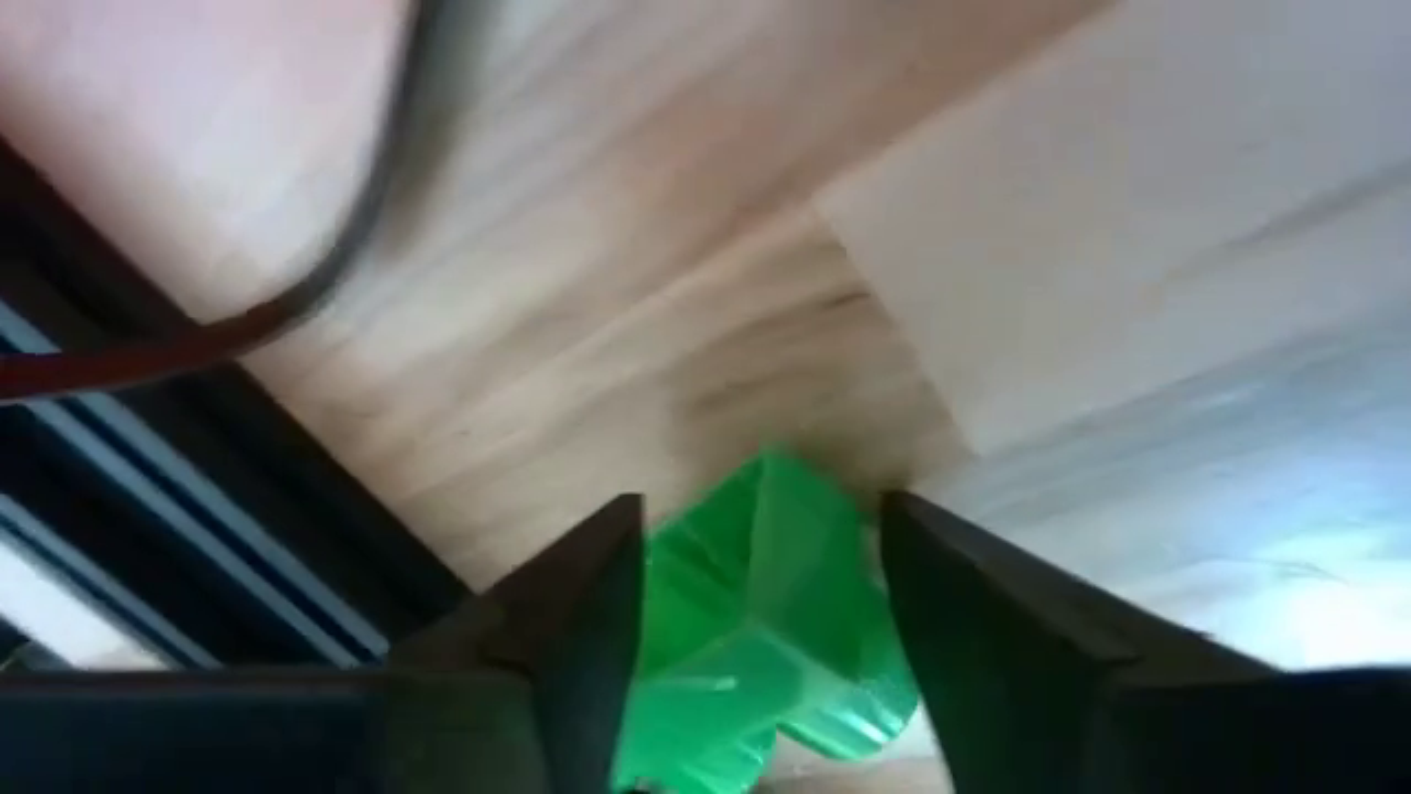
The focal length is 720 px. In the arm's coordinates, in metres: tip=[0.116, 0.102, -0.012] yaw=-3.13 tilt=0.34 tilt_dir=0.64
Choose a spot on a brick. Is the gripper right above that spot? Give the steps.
Brick: pixel (759, 618)
Where the gripper would land: (776, 527)
Gap right in the picture: about 0.003 m
Gap up in the picture: about 0.009 m (measured parallel to the ground, though from here the point appears below the landing spot)
Picture right, in the arm's axes = (cos(yaw), sin(yaw)) = (cos(-3.13), sin(-3.13)) = (-1.000, -0.012)
Picture up, in the arm's axes = (-sin(yaw), cos(yaw)) = (0.012, -1.000)
Move = gap right * picture right + gap up * picture up = 0.003 * (-1.000, -0.012) + 0.009 * (0.012, -1.000) = (-0.003, -0.009) m
New position = tip + move = (0.116, 0.102) + (-0.003, -0.009) = (0.113, 0.093) m
Distance to move = sqrt((-0.003)^2 + (-0.009)^2) = 0.009 m
Lined up (within 0.02 m)? 0.009 < 0.02, so yes
